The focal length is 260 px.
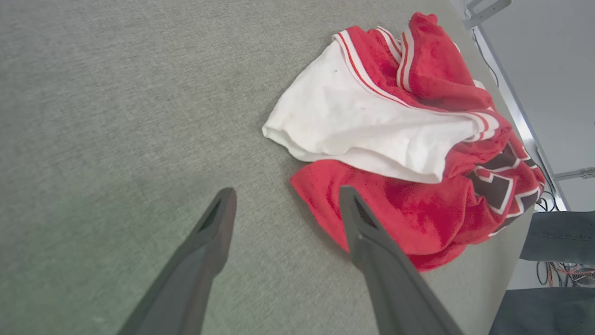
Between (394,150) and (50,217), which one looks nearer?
(50,217)

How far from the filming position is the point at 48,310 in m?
0.099

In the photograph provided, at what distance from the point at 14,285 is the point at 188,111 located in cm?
11.3

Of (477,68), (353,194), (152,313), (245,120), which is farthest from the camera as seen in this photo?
(477,68)

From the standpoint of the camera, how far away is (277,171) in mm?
175

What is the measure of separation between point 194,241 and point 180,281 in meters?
0.014

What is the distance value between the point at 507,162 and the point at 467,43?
1.266ft

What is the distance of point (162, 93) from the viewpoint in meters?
0.152

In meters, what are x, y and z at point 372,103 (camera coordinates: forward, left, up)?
(0.206, -0.059, 0.051)

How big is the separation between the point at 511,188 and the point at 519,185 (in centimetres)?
1.5

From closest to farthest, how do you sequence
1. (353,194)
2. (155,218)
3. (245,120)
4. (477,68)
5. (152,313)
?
(152,313) < (353,194) < (155,218) < (245,120) < (477,68)

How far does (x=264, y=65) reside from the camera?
198 mm

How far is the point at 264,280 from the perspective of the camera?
150 mm

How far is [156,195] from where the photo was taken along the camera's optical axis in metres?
0.133

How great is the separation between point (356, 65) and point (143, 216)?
20.4cm

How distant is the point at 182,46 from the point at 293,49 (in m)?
0.092

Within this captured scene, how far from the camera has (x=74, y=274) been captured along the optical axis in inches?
4.21

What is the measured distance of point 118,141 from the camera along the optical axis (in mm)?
132

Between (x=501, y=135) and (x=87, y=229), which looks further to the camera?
(x=501, y=135)

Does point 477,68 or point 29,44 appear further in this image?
point 477,68

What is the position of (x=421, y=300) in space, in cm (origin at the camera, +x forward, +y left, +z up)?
(6.0, -2.9, -3.2)

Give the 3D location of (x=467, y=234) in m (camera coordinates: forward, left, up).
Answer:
(0.198, -0.132, -0.052)

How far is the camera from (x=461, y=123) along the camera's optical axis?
0.182 metres
